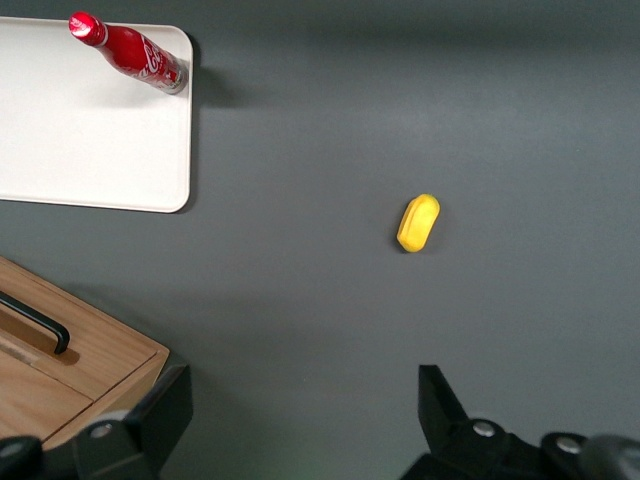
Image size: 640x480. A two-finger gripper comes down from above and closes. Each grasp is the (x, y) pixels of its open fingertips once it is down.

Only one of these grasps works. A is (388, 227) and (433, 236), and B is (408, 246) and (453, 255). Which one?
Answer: A

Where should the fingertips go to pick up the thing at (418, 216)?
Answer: [[396, 213], [433, 229]]

